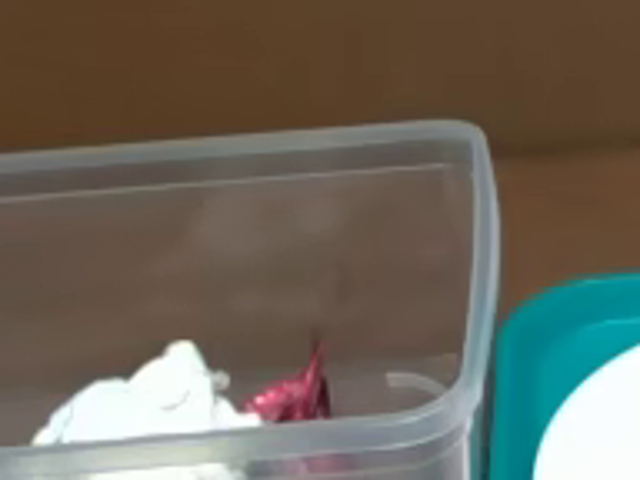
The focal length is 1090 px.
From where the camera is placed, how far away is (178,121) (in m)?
0.66

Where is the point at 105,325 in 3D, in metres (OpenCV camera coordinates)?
(-0.083, 0.035, 0.454)

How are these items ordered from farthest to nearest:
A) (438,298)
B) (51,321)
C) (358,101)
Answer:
(358,101) → (51,321) → (438,298)

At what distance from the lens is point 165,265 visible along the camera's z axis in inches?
17.23

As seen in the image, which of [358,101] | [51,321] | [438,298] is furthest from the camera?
[358,101]

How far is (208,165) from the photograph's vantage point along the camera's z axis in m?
0.41

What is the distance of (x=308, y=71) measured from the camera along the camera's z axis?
0.62 m

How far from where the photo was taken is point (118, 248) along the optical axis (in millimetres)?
438

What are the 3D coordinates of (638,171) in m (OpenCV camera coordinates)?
(0.172, -0.038, 0.571)

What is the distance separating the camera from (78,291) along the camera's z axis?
44.9cm

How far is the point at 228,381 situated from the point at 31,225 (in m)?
0.10

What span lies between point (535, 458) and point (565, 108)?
0.943ft

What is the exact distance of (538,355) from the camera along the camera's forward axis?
0.42 m

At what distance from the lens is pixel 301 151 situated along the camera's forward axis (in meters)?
0.41

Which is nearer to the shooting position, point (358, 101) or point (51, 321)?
point (51, 321)

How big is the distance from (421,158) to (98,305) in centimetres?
14.6

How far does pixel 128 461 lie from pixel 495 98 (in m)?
0.41

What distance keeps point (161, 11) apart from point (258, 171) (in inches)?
9.66

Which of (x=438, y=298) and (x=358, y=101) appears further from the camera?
(x=358, y=101)

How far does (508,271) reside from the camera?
1.635ft

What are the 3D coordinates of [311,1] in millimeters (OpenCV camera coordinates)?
(-2, -128, 605)

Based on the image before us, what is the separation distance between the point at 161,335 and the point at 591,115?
284 millimetres
